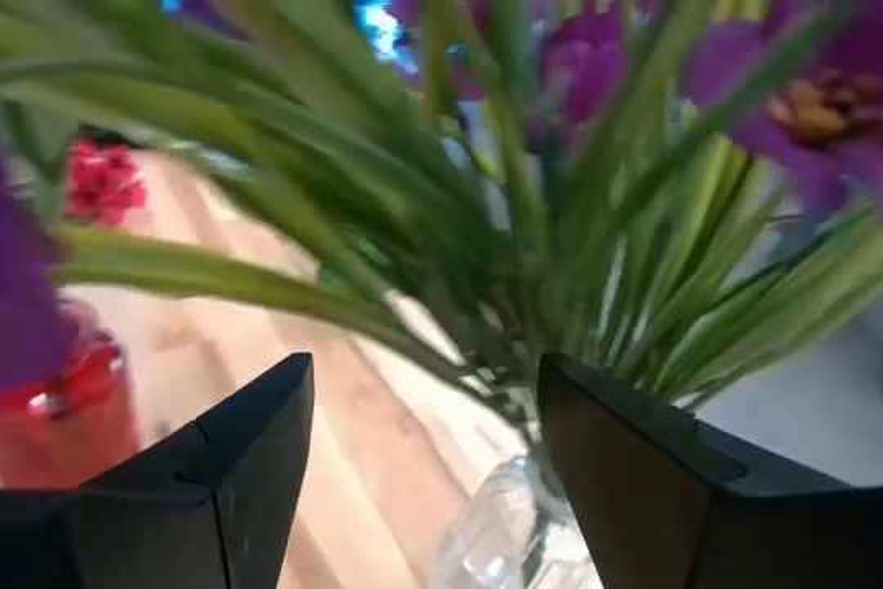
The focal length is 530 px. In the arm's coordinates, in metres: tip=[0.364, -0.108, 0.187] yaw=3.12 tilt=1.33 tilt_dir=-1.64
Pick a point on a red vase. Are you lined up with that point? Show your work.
Red vase: at (56, 426)
Spot straight below the gripper: below the image
Offset right in the image ~ -0.116 m
Offset up in the image ~ 0.048 m
Image right, in the arm's axes = (cos(yaw), sin(yaw)) = (cos(3.12), sin(3.12)) = (-1.000, 0.022)
Image up, in the arm's axes = (-sin(yaw), cos(yaw)) = (-0.022, -1.000)
Move = offset right * image right + offset up * image up = -0.116 * (-1.000, 0.022) + 0.048 * (-0.022, -1.000) = (0.115, -0.051) m
Goal = tip + move = (0.364, -0.108) + (0.115, -0.051) = (0.479, -0.159) m
Distance to move = sqrt(0.115**2 + (-0.051)**2) = 0.126 m
Lined up (within 0.02 m)? 0.126 >= 0.02, so no
